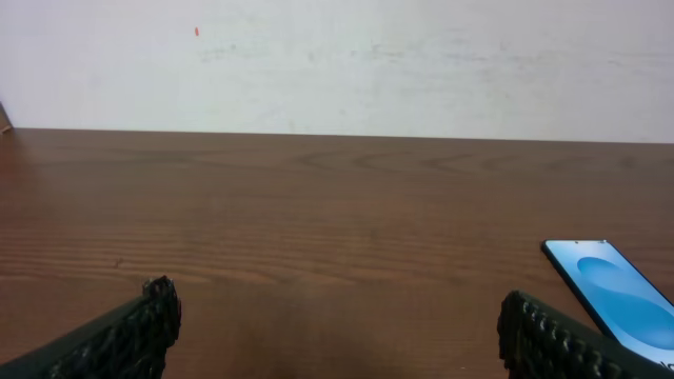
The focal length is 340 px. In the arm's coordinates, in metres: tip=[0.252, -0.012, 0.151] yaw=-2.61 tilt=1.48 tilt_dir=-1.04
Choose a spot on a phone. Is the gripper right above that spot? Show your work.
Phone: at (630, 311)
Spot straight below the gripper: below the picture
Gap right in the picture ≈ 0.256 m
Gap up in the picture ≈ 0.133 m
Picture right, in the arm's axes = (cos(yaw), sin(yaw)) = (cos(-2.61), sin(-2.61)) = (-0.862, -0.507)
Picture up, in the arm's axes = (-sin(yaw), cos(yaw)) = (0.507, -0.862)
Move = gap right × picture right + gap up × picture up = 0.256 × (-0.862, -0.507) + 0.133 × (0.507, -0.862) = (-0.153, -0.244) m
New position = tip + move = (0.252, -0.012) + (-0.153, -0.244) = (0.099, -0.256) m
Distance to move = √((-0.153)² + (-0.244)²) = 0.288 m
Lined up (within 0.02 m)? 0.288 ≥ 0.02, so no
